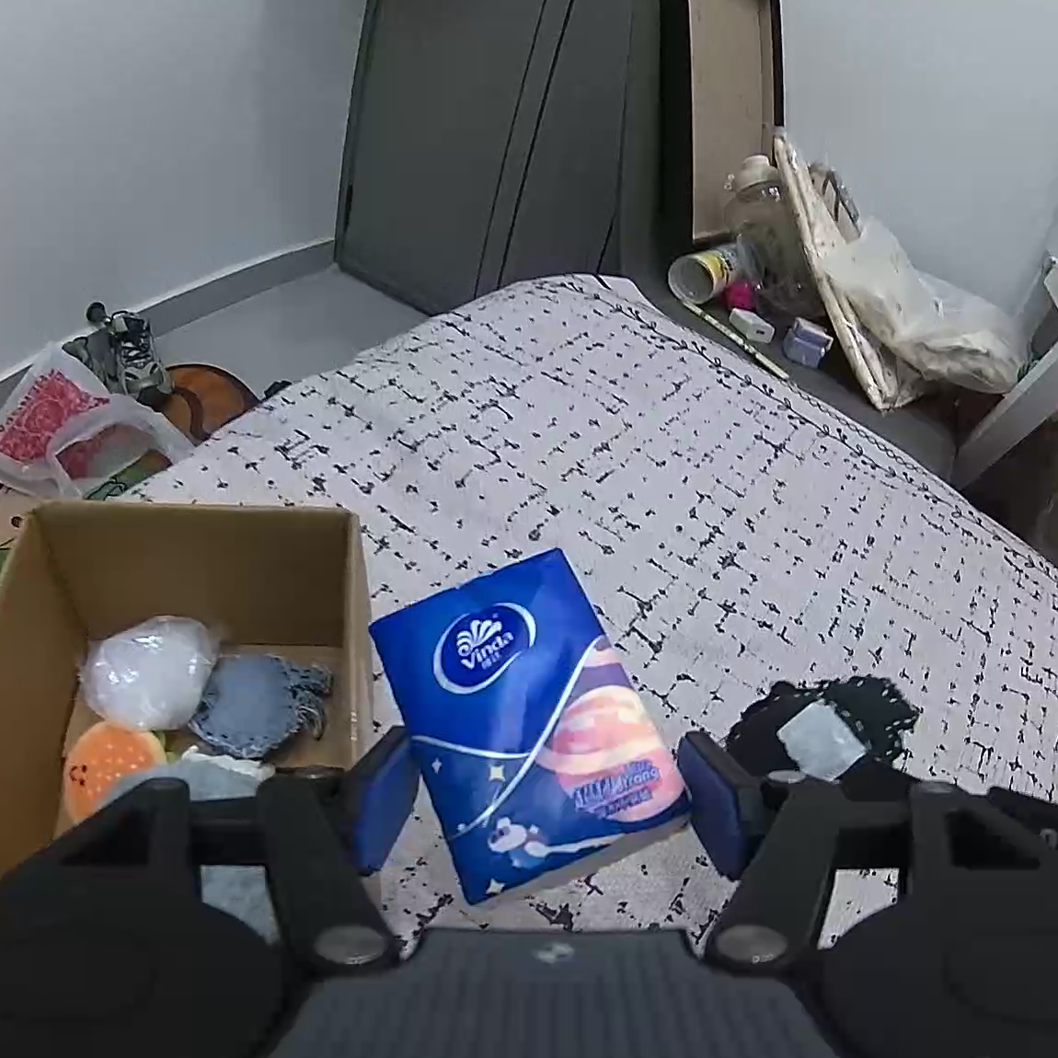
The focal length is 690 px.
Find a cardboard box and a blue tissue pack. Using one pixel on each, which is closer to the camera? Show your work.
Cardboard box: at (275, 579), depth ≈ 28.2 cm
Blue tissue pack: at (546, 765), depth ≈ 13.1 cm
Compare the depths: 13.1 < 28.2
Closer: blue tissue pack
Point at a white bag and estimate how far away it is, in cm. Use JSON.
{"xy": [950, 334], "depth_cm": 66.2}
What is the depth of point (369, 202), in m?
1.376
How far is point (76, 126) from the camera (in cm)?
75.3
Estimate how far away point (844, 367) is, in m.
0.709
